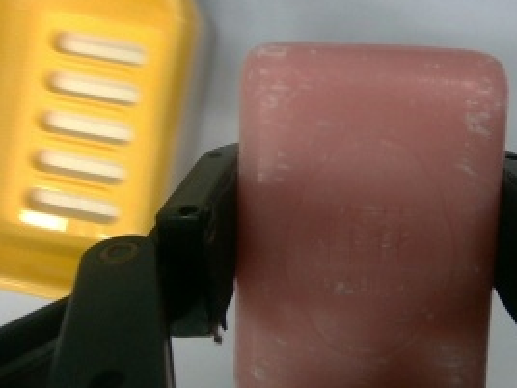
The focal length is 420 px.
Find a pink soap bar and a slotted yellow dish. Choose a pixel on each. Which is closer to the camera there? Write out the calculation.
Pink soap bar: at (371, 122), depth ≈ 6.9 cm
Slotted yellow dish: at (62, 74), depth ≈ 17.9 cm
Comparison: 6.9 < 17.9
Answer: pink soap bar
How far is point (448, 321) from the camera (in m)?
0.073
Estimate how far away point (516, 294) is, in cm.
7.1
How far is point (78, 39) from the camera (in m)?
0.178
